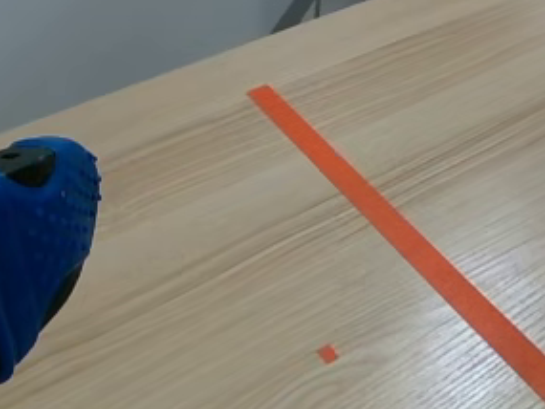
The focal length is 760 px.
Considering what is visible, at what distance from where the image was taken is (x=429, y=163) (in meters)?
0.508

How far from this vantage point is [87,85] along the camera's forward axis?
3.996ft

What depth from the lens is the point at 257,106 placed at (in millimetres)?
574

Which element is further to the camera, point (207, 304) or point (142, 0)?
point (142, 0)

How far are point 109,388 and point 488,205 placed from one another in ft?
0.822

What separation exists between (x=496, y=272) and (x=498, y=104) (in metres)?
0.165

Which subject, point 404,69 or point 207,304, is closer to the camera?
point 207,304

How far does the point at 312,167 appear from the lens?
1.699 feet

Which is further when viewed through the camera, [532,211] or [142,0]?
[142,0]

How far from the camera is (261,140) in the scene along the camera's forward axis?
0.544 metres

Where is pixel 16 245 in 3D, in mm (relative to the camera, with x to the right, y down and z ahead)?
(-32, 5, 100)

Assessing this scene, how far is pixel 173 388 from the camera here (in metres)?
0.404

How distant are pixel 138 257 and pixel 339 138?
165mm

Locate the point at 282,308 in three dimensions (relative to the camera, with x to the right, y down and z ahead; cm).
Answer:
(0.6, 5.8, 43.3)

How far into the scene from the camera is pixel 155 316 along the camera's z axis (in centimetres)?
43.9

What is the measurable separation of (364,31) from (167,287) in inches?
12.02

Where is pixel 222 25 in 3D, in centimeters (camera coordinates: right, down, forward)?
(-10.7, -39.0, 162.7)

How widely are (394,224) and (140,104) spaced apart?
0.233 meters

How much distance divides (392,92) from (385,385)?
10.06 inches

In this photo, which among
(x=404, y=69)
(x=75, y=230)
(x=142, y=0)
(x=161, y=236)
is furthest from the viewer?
(x=142, y=0)

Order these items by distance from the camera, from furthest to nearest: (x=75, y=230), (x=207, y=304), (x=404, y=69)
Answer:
(x=404, y=69) → (x=207, y=304) → (x=75, y=230)

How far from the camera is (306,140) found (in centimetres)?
53.9

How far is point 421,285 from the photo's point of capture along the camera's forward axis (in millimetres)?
435
